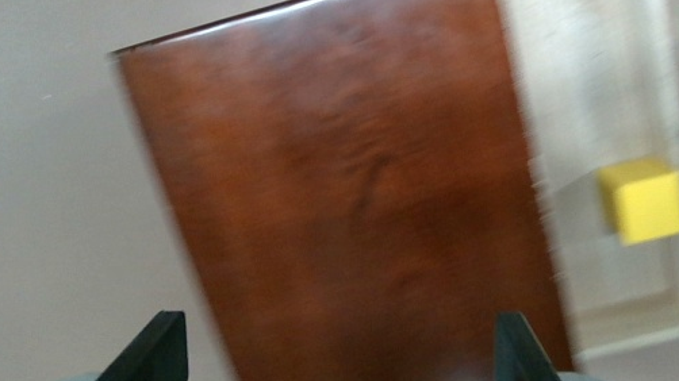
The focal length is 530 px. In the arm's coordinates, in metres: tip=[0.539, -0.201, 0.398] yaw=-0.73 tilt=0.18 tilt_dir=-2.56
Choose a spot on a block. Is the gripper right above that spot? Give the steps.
Block: pixel (645, 201)
Where the gripper would land: (371, 153)
Error right in the image: about 0.207 m
Error up in the image: about -0.055 m
Image right, in the arm's axes = (cos(yaw), sin(yaw)) = (cos(-0.73), sin(-0.73)) = (0.745, -0.667)
Image up, in the arm's axes = (-sin(yaw), cos(yaw)) = (0.667, 0.745)
Move = error right * image right + error up * image up = 0.207 * (0.745, -0.667) + (-0.055) * (0.667, 0.745) = (0.118, -0.179) m
New position = tip + move = (0.539, -0.201) + (0.118, -0.179) = (0.657, -0.380) m
Length of the move = sqrt(0.118^2 + (-0.179)^2) = 0.214 m
Lined up (within 0.02 m)? 0.214 >= 0.02, so no
